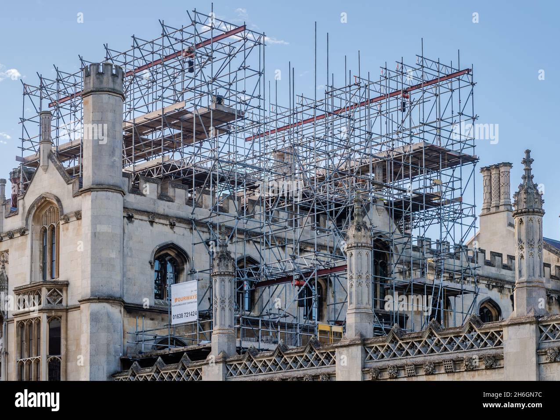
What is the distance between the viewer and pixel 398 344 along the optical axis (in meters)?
27.7

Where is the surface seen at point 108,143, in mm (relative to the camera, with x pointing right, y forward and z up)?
(-5805, 39617, 2255)

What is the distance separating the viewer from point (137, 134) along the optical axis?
46.8 metres

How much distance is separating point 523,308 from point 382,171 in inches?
996

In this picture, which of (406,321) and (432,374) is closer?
(432,374)

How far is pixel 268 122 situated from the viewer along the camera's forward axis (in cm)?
4334

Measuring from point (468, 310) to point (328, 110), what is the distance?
10.1 metres

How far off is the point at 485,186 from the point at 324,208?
14274mm

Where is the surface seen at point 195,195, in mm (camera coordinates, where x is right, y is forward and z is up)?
(-3056, 42152, 530)

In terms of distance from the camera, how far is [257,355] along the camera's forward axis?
31593 millimetres

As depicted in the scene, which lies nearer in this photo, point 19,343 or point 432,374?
point 432,374

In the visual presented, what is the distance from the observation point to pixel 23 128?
166 ft

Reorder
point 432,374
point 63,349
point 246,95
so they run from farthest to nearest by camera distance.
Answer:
point 246,95 > point 63,349 > point 432,374

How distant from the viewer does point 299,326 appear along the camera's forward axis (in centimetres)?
4213

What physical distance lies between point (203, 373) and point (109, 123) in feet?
35.1

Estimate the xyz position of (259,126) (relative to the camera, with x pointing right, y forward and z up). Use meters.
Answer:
(-0.78, 45.06, 3.21)

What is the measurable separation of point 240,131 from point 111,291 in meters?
8.67

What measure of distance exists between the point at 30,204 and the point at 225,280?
1177 cm

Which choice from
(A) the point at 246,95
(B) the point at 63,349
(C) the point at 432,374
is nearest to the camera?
(C) the point at 432,374

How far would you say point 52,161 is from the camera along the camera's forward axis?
41458 mm

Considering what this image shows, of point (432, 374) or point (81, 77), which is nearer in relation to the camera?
point (432, 374)

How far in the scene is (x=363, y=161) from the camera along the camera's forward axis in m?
49.1

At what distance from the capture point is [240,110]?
45.5 meters
